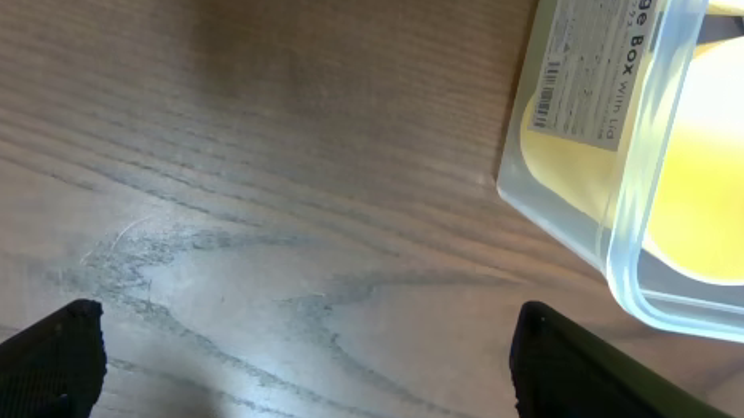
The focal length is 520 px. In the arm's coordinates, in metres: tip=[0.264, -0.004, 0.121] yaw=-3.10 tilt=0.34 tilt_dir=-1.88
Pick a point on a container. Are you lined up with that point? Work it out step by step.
Container: pixel (653, 169)
Where the gripper would land: (270, 185)
Gap right in the image ≈ 0.098 m
Gap up in the image ≈ 0.024 m
Image right, in the arm's axes = (cos(yaw), sin(yaw)) = (cos(-3.10), sin(-3.10)) = (-0.999, -0.042)
Image up, in the arm's axes = (-sin(yaw), cos(yaw)) = (0.042, -0.999)
Move = gap right · image right + gap up · image up = 0.098 · (-0.999, -0.042) + 0.024 · (0.042, -0.999) = (-0.097, -0.028) m
New position = tip + move = (0.264, -0.004) + (-0.097, -0.028) = (0.167, -0.032) m
Distance to move = √((-0.097)² + (-0.028)²) = 0.101 m
Lined up (within 0.02 m)? 0.101 ≥ 0.02, so no
